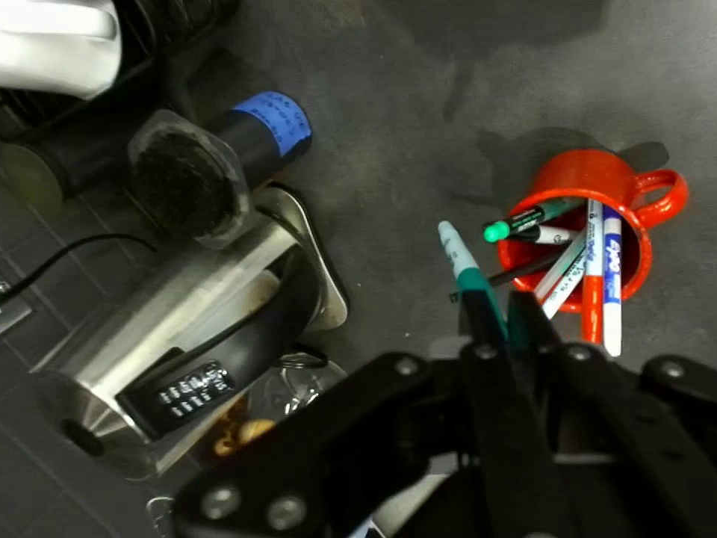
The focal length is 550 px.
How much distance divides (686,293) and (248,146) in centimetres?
34.4

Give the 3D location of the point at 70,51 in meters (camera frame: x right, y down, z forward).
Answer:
(-0.191, -0.146, 0.384)

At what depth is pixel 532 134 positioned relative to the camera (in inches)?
15.17

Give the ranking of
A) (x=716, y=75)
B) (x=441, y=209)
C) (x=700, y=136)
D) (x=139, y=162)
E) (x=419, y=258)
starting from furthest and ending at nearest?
(x=419, y=258) → (x=441, y=209) → (x=139, y=162) → (x=700, y=136) → (x=716, y=75)

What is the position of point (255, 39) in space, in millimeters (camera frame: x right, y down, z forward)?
(-81, -183, 445)

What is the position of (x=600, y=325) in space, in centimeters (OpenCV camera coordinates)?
(13.6, 3.2, 29.8)

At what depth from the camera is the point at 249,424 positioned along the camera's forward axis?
22.88 inches

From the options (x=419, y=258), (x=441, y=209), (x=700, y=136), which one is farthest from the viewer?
(x=419, y=258)

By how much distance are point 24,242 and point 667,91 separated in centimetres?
56.6

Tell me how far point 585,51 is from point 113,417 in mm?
397

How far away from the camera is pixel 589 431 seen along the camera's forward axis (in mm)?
103

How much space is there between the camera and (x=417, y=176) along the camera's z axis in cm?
44.7

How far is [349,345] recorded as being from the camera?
1.965 feet

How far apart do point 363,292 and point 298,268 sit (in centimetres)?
8.6

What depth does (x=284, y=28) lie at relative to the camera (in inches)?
16.82

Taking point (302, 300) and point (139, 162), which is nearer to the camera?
point (139, 162)

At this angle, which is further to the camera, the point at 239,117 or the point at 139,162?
the point at 239,117

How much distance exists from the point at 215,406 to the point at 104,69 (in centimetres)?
25.7

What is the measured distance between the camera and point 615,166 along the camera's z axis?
1.118 feet

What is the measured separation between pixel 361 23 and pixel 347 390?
351mm

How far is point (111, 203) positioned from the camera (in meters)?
0.614

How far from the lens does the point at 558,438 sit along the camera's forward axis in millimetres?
124

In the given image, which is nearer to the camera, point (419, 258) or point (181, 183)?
point (181, 183)
